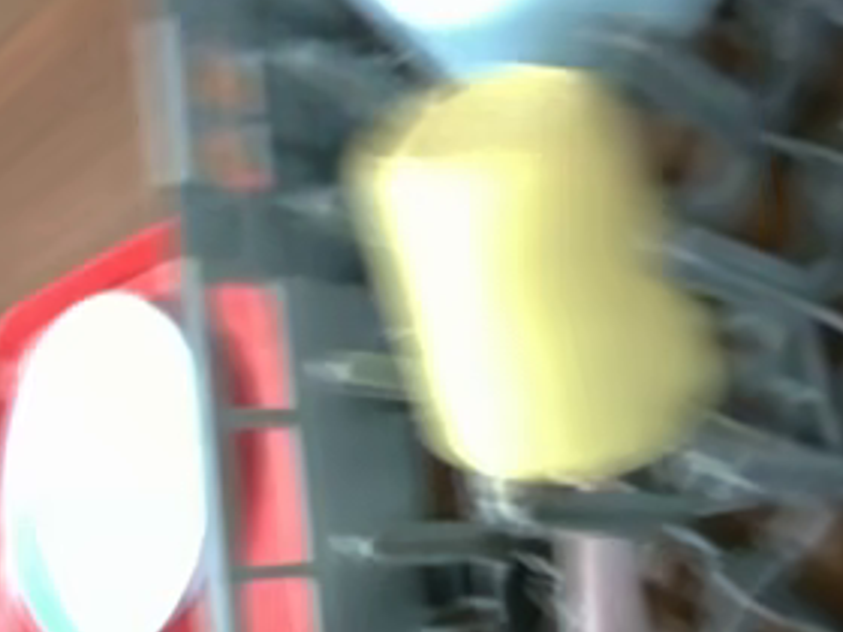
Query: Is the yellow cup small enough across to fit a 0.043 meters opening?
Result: no
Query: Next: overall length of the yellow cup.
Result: around 0.101 meters
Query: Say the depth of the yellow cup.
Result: around 0.225 meters
